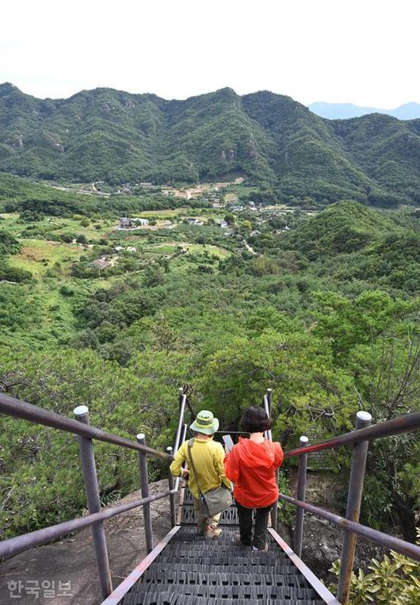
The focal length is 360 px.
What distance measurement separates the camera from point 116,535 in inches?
147

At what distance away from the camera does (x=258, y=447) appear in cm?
255

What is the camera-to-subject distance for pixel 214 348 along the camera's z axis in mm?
9195

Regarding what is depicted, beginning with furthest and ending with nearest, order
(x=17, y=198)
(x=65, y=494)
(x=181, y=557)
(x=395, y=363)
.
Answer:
(x=17, y=198), (x=395, y=363), (x=65, y=494), (x=181, y=557)

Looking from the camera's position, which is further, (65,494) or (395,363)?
(395,363)

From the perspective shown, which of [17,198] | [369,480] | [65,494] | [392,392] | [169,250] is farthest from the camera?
[17,198]

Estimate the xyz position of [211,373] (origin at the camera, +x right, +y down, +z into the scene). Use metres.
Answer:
(0.03, 1.52, 7.76)

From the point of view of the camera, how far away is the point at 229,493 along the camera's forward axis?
312 centimetres

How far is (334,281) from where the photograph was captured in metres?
27.2

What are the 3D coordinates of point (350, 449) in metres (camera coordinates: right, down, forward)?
(2.14, 2.24, 5.53)

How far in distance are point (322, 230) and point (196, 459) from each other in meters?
44.3

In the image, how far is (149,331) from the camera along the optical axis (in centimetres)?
1780

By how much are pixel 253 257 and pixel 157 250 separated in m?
13.1

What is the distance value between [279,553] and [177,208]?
79359mm

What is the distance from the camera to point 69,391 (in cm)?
591

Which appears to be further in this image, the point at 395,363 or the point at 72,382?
the point at 395,363

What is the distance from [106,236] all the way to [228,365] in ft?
163

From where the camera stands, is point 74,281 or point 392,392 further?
point 74,281

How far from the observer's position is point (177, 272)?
127ft

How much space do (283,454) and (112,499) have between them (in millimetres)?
3572

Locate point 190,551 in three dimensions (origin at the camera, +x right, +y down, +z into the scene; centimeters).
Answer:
(-15, 190, 279)

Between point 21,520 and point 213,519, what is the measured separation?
2.06m

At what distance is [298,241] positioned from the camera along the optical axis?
151 ft
